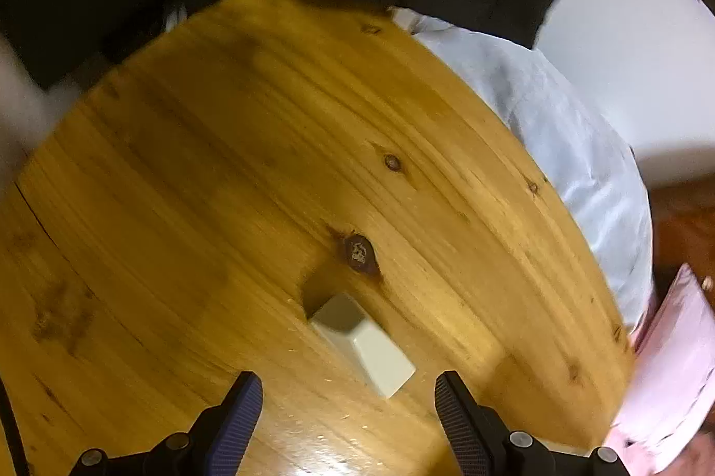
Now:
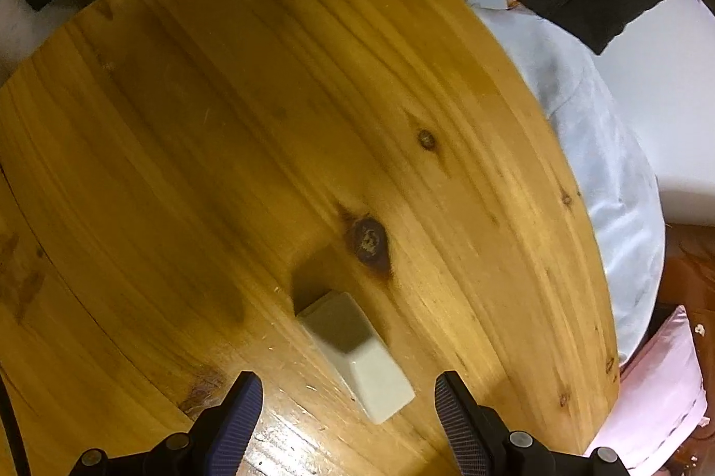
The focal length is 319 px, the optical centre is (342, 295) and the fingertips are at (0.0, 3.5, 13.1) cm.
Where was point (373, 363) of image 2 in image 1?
[379, 354]
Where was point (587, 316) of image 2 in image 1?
[579, 290]
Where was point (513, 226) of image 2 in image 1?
[484, 221]
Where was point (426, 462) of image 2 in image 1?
[446, 444]
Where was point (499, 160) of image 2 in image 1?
[461, 167]
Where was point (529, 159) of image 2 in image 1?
[490, 159]
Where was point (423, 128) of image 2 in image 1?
[388, 153]
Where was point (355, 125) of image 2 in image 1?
[331, 162]
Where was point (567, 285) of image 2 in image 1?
[551, 265]
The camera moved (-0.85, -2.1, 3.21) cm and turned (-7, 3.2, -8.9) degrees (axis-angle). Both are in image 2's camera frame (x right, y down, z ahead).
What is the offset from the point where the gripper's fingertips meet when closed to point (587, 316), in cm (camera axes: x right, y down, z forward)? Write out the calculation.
Same point in image 1: (579, 290)
Lens distortion: too large to triangulate
Depth ≈ 23.7 cm
Right of the camera ≈ 23.3 cm
Down from the camera ≈ 2.0 cm
Offset = (right, down, depth) − fingertips = (23.3, 2.0, 23.7) − (0.0, 3.5, 13.1) = (23.3, -1.5, 10.6) cm
Between the fingers? no
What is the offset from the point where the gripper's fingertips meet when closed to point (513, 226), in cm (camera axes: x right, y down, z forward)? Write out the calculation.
Same point in image 1: (484, 221)
Lens distortion: too large to triangulate
Depth ≈ 18.7 cm
Right of the camera ≈ 11.4 cm
Down from the camera ≈ -4.6 cm
Offset = (right, down, depth) − fingertips = (11.4, -4.6, 18.7) − (0.0, 3.5, 13.1) = (11.4, -8.1, 5.6) cm
Between the fingers? no
